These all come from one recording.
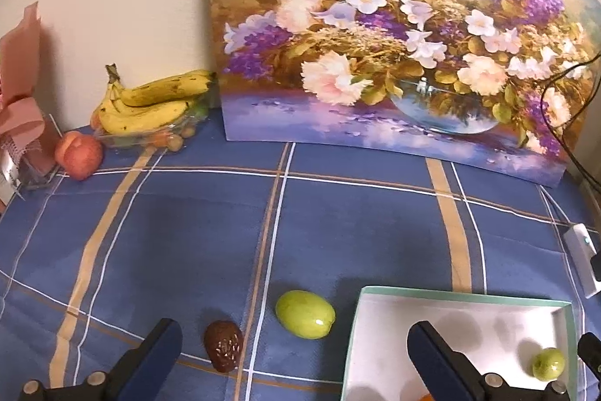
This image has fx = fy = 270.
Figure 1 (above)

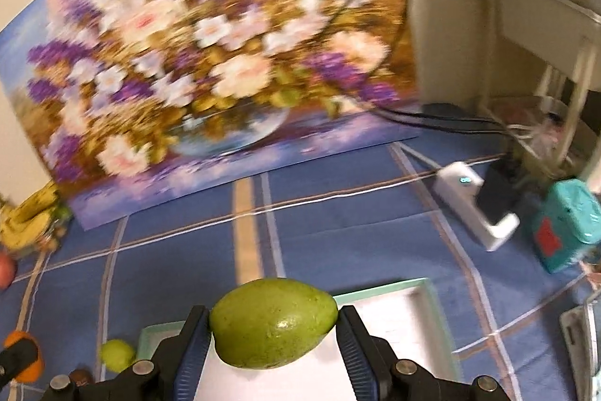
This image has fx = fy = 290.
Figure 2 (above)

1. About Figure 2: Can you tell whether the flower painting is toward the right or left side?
left
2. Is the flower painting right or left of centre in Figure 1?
right
